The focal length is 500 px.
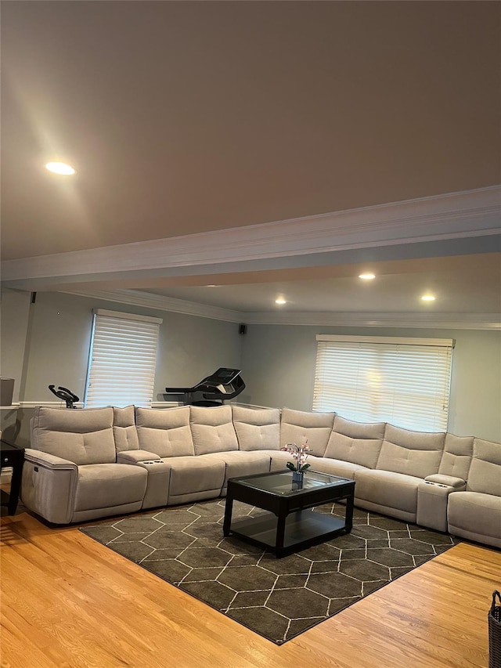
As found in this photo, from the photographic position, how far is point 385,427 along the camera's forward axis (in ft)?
21.5

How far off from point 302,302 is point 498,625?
4.80 m

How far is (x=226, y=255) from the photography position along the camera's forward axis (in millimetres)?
3592

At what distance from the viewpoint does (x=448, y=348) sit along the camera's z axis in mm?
6562

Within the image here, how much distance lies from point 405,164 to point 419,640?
2755mm

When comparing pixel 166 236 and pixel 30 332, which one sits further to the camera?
pixel 30 332

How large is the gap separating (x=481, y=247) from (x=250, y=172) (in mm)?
1182

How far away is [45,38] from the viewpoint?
60.6 inches

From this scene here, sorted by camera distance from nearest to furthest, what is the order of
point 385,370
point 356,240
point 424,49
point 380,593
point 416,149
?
1. point 424,49
2. point 416,149
3. point 356,240
4. point 380,593
5. point 385,370

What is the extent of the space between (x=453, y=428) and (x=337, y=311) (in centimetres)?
228

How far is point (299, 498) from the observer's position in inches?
180

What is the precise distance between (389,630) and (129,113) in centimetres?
326

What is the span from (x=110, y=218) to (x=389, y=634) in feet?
10.6

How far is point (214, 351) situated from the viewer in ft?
27.4

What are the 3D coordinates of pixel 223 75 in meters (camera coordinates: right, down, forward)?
(-0.09, -0.85, 1.66)

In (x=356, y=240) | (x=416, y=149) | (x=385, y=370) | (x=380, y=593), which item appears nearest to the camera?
(x=416, y=149)

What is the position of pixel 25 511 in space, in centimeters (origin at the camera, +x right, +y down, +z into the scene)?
(-214, 169, 478)

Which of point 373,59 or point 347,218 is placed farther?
point 347,218

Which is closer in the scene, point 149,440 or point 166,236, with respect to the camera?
point 166,236

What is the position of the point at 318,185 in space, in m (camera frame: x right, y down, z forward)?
(0.35, -0.75, 2.56)

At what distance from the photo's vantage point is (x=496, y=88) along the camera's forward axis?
1608mm

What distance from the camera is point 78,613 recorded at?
303 cm

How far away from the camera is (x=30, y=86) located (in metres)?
1.83
